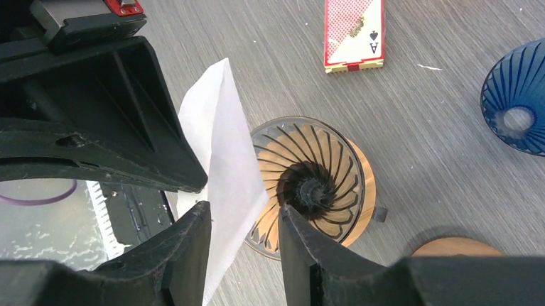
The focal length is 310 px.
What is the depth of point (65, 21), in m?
0.099
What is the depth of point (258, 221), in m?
0.280
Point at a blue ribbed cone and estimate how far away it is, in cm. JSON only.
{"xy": [518, 89], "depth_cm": 27.7}
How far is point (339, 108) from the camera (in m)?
0.373
